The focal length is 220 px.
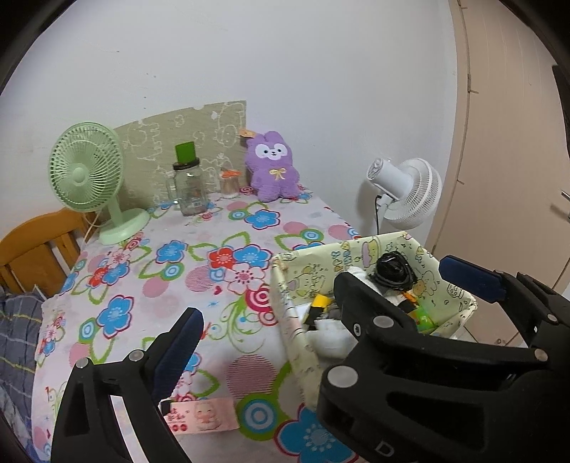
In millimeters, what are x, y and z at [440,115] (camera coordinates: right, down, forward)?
(776, -676, 750)

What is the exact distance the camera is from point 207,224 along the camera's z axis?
1.618 ft

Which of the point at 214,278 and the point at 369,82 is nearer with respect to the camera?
the point at 214,278

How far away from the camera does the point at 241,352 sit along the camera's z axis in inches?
9.62

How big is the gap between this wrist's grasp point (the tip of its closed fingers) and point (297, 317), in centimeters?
4.9

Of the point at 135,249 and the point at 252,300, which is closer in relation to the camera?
the point at 252,300

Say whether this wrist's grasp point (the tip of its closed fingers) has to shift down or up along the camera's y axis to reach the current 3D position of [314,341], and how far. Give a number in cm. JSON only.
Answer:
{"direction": "down", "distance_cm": 5.0}

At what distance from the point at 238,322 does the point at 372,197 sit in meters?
0.830

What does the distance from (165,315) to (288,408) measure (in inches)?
8.62

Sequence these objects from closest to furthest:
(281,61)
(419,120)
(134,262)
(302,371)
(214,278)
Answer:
(302,371), (214,278), (134,262), (281,61), (419,120)

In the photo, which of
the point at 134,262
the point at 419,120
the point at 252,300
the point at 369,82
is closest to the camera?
the point at 252,300

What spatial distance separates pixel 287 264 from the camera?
241mm

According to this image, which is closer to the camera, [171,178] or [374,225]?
[171,178]

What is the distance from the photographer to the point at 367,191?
0.877 m

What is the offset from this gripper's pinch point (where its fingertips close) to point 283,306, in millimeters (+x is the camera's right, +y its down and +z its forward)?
(-3, 16, 61)

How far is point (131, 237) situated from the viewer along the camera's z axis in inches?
18.19

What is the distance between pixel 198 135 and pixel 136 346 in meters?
0.567

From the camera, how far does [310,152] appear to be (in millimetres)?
699

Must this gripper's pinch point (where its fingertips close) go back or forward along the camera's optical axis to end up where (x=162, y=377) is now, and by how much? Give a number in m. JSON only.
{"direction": "back", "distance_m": 0.064}

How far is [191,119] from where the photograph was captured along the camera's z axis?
509 mm

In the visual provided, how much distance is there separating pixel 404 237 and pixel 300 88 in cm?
57.6

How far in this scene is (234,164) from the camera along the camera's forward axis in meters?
0.636

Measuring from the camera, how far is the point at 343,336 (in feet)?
0.573

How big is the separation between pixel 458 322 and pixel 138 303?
0.436m

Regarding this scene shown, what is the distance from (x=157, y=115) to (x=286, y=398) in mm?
708

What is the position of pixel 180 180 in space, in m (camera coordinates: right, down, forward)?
(-0.260, -0.169, 0.472)

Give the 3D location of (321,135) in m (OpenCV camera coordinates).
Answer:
(0.116, -0.388, 0.674)
